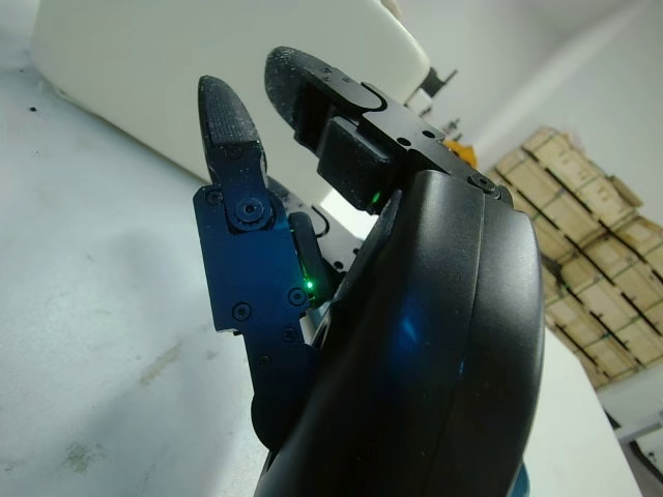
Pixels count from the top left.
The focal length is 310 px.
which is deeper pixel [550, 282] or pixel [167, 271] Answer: pixel [550, 282]
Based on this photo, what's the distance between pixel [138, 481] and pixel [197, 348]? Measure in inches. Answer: 2.4
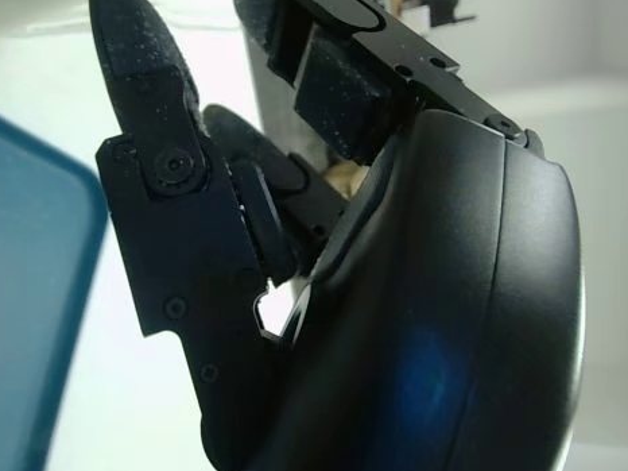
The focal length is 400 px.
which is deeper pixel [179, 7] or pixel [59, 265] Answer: pixel [179, 7]
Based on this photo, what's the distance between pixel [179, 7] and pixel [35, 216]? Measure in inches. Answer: 10.7
